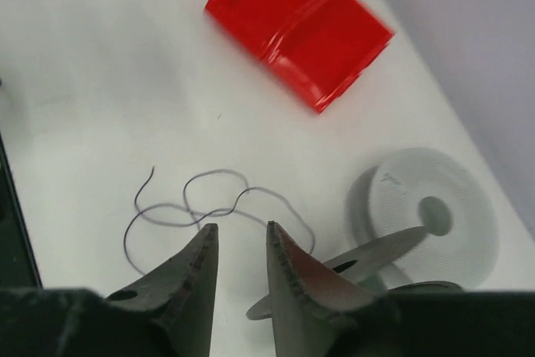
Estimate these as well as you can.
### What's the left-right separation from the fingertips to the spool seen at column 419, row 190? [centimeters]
23.5 cm to the right

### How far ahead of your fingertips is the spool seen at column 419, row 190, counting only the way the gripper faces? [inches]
8.0 in

